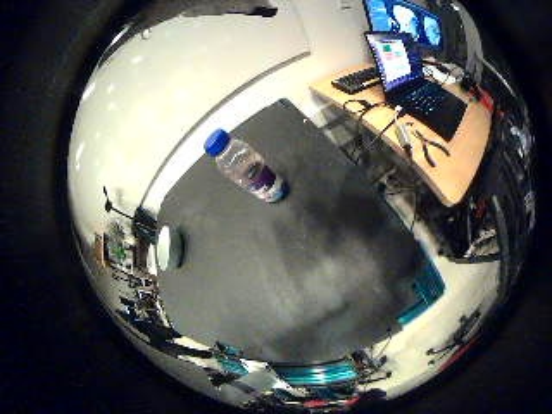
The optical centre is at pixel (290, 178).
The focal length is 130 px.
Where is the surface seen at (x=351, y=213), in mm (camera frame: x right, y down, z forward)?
(98, 66, 233)

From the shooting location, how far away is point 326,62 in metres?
0.537

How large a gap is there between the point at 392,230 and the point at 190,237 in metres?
0.604

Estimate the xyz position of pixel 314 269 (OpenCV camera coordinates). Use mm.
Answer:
(28, 166, 206)

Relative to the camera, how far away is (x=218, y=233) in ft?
1.064

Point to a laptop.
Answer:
(401, 69)

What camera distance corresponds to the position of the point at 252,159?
0.638 feet

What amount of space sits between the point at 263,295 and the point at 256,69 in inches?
31.05

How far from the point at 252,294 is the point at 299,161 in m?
0.336

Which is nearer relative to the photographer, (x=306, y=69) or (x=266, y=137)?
(x=266, y=137)

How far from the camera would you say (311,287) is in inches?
7.54

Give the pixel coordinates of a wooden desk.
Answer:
(442, 178)

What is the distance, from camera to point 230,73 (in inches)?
17.05

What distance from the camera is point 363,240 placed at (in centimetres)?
20.2

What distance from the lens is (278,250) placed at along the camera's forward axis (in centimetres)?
24.6

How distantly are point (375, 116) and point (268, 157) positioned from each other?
35.1cm

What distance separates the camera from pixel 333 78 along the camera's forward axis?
0.549m

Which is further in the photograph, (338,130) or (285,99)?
(338,130)

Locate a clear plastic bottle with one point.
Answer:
(249, 168)

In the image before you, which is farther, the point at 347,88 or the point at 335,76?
the point at 335,76
